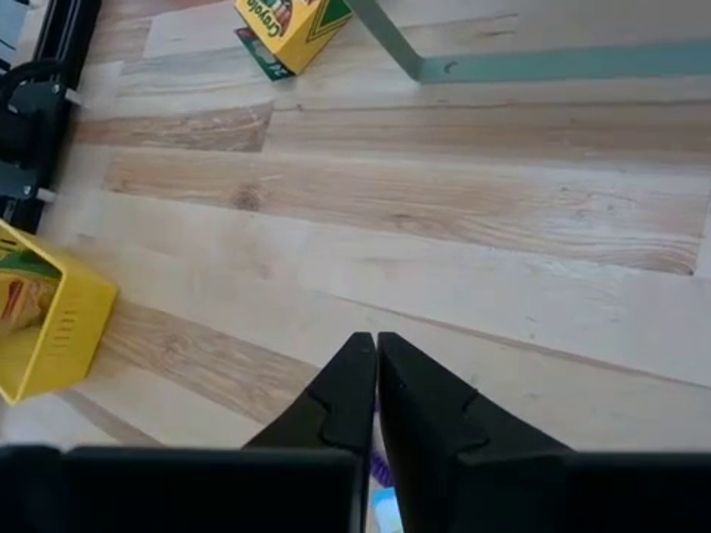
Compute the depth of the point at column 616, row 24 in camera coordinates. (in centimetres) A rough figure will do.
24 centimetres

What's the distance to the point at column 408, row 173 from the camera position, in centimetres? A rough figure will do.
28 centimetres

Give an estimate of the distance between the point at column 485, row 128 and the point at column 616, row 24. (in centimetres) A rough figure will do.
8 centimetres

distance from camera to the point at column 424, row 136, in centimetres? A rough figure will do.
28 centimetres

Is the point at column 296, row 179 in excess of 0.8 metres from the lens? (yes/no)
no

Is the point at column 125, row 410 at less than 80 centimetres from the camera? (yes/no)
yes

